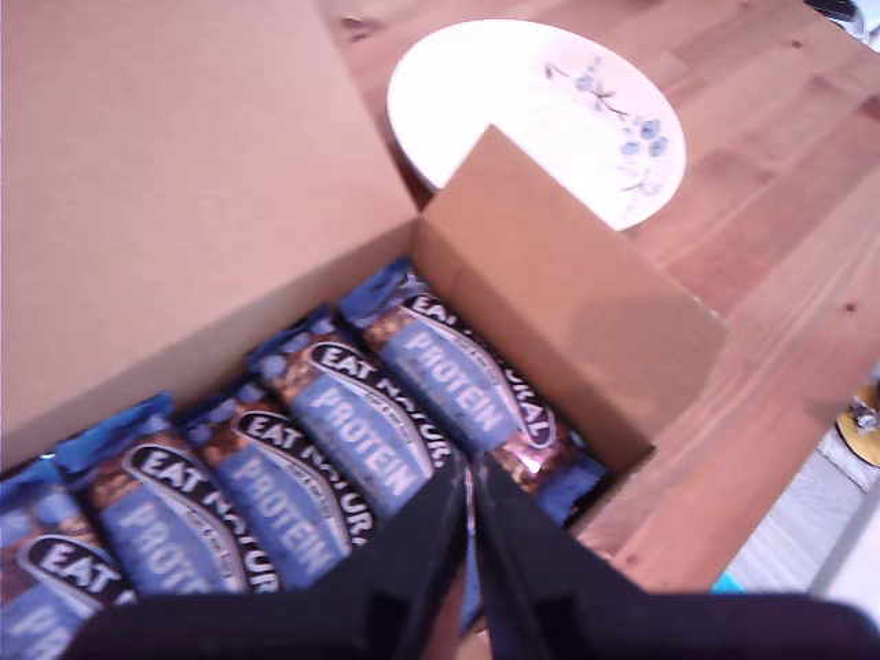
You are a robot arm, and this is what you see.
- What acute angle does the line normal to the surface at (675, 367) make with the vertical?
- 49°.
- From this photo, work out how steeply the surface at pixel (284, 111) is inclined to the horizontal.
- 31°.
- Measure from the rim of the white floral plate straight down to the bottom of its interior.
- 0.030 meters.
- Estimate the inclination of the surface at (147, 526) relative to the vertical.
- 87°.
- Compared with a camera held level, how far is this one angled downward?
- 58°.
